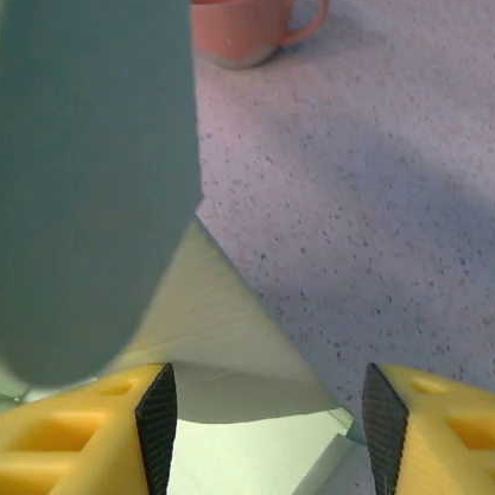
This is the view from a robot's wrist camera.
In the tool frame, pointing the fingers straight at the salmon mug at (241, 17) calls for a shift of 0.021 meters to the left and 0.049 meters up.
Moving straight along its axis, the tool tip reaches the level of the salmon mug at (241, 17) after 0.351 meters.
